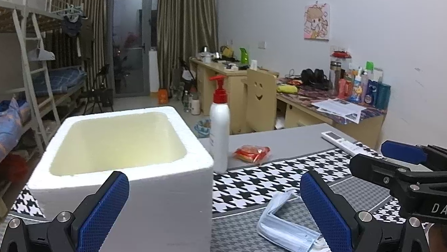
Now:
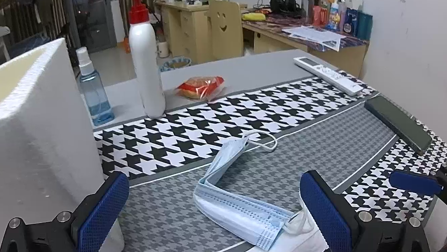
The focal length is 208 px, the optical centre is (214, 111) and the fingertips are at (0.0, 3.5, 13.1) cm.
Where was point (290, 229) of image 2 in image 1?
[318, 244]
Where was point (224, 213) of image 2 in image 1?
[279, 233]
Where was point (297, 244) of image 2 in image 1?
out of view
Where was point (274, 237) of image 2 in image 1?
[308, 248]
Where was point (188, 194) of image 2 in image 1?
[251, 225]
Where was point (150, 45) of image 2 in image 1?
[228, 121]
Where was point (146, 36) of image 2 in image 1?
[226, 114]
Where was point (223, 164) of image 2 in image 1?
[275, 207]
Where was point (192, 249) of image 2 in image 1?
out of view
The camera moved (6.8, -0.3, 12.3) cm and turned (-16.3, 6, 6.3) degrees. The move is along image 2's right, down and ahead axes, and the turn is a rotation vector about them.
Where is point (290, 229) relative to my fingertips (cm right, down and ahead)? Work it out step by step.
Match in image 1: (318, 244)
Lens distortion: too large to triangulate
Depth ≈ 15.1 cm
Right of the camera ≈ 6.7 cm
Down from the camera ≈ 10.3 cm
Offset = (right, down, depth) - fingertips = (6.7, 10.3, 15.1) - (0.0, 3.5, 13.1) = (6.7, 6.8, 2.0) cm
Between the fingers? no
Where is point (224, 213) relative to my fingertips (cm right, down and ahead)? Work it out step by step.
Match in image 1: (279, 233)
Lens distortion: too large to triangulate
Depth ≈ 16.6 cm
Right of the camera ≈ 0.9 cm
Down from the camera ≈ 8.8 cm
Offset = (right, down, depth) - fingertips = (0.9, 8.8, 16.6) - (0.0, 3.5, 13.1) = (0.9, 5.3, 3.5) cm
Between the fingers? no
